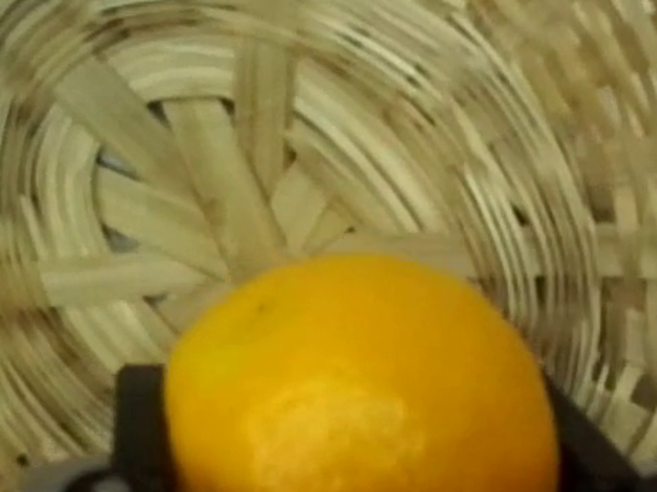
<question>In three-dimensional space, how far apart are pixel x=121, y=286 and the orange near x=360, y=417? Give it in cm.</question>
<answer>6.0 cm</answer>
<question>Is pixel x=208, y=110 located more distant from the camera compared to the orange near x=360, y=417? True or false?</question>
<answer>true</answer>
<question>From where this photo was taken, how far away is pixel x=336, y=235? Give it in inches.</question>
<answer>6.9 in</answer>
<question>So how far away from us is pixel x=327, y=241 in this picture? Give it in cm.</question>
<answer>17.4 cm</answer>
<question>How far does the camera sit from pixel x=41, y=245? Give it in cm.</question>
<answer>16.8 cm</answer>
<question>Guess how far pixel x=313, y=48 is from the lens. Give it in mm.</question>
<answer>166 mm</answer>
